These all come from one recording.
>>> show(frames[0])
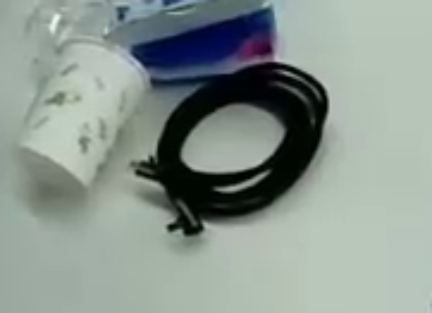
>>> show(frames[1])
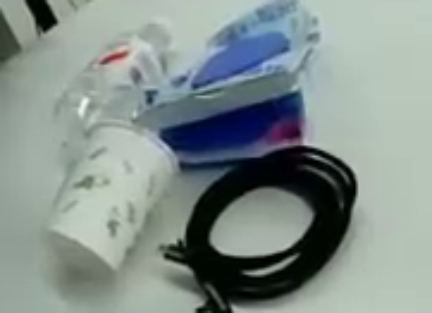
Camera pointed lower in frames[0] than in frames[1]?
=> Yes.
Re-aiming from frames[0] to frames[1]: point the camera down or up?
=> Up.
